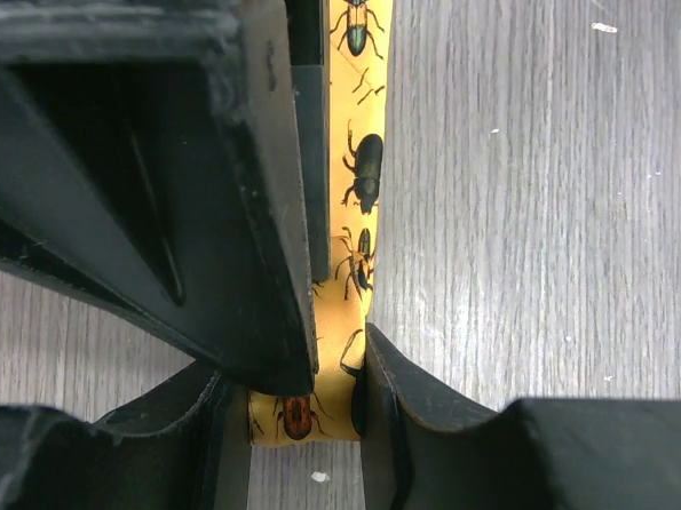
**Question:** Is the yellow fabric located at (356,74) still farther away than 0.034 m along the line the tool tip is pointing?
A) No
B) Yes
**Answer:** B

